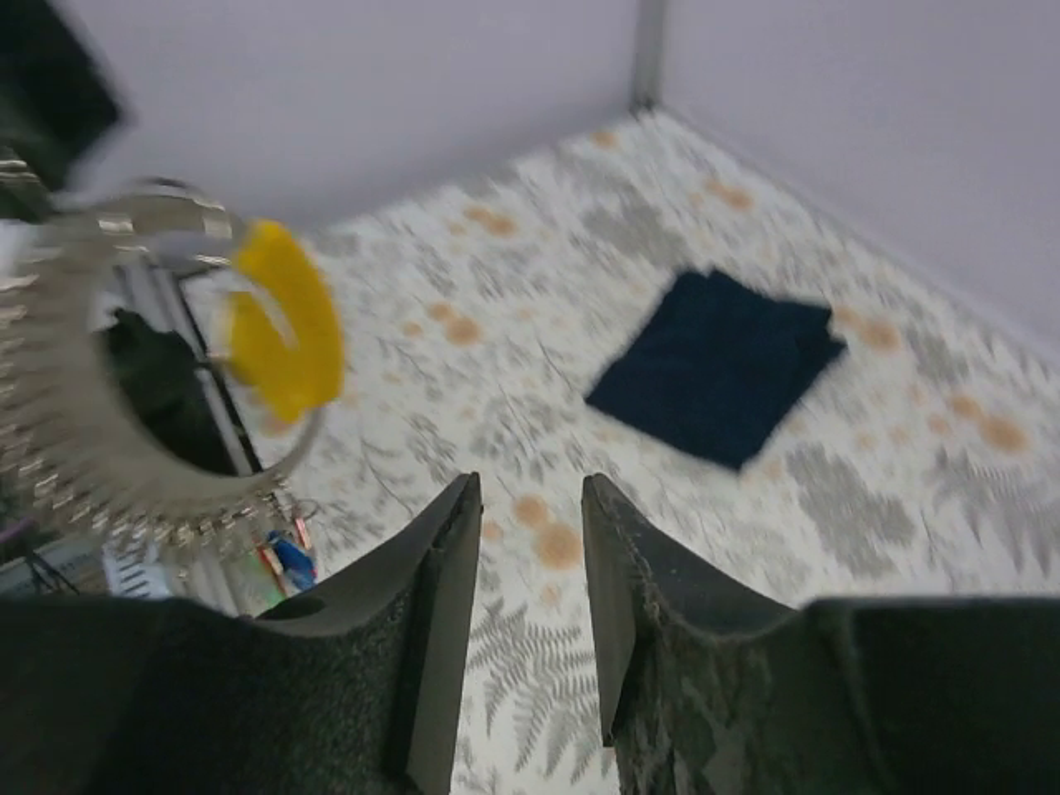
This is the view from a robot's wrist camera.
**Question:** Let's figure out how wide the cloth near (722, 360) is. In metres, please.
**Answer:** Around 0.166 metres.

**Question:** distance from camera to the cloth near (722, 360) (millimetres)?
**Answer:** Around 603 millimetres.

